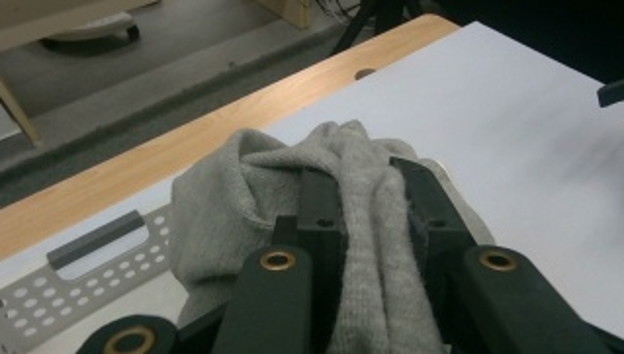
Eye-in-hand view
The z-distance from the camera to point (390, 274) is 83 mm.
The estimated distance from point (486, 79) to the bunched grey cloth at (374, 255) is 640 mm.
Point (386, 319) lies at roughly 78 mm from the camera.
As far as I can tell, the bunched grey cloth at (374, 255) is 85 mm from the camera.
Between point (57, 90) and point (486, 79), the one closer to the camera is point (486, 79).
The range from the camera to point (382, 28) is 1779 mm.
Straight-line distance, point (382, 28) to point (57, 90): 1341 mm.
Comparing point (65, 40) and point (36, 157), the smaller distance from the camera belongs to point (36, 157).
